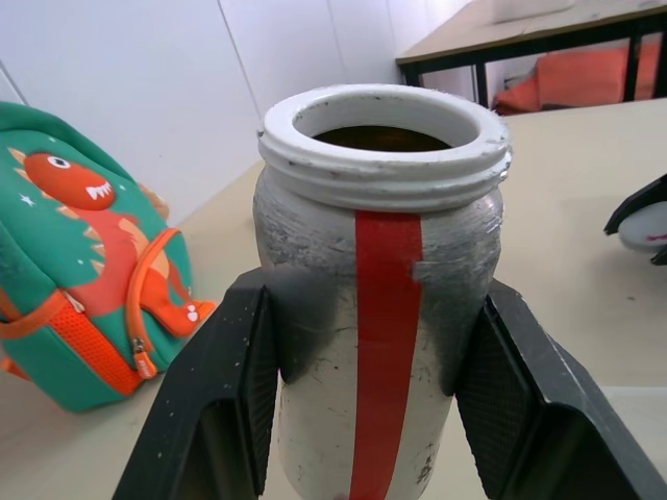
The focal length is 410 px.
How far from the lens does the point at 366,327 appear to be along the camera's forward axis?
0.066m

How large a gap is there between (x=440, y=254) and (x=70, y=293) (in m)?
0.336

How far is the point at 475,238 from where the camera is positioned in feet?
0.208

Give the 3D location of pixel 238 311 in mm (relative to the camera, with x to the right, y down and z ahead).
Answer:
(-16, 11, 72)

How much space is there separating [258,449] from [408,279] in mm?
39

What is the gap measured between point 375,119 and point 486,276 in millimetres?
36

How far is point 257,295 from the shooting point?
7.6cm

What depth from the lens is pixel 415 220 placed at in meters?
0.060

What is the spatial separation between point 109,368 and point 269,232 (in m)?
0.325

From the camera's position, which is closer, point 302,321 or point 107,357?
point 302,321

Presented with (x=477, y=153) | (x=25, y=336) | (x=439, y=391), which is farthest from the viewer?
(x=25, y=336)

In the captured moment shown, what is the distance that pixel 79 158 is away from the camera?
378mm

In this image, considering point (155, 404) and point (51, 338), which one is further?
point (51, 338)

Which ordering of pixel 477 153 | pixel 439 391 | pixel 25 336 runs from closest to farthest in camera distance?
pixel 477 153, pixel 439 391, pixel 25 336

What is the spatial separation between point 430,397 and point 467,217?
0.038 m

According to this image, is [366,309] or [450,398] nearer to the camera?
[366,309]

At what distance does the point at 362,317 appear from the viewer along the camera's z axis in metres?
0.065

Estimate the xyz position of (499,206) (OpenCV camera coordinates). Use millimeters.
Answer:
(28, -7, 67)

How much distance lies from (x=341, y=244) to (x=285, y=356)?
0.032 m

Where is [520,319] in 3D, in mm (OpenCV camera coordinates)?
(32, 12, 69)

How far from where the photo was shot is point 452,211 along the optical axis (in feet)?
0.202

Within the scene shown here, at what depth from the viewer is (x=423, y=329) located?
0.220 ft

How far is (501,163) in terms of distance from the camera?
2.41 inches
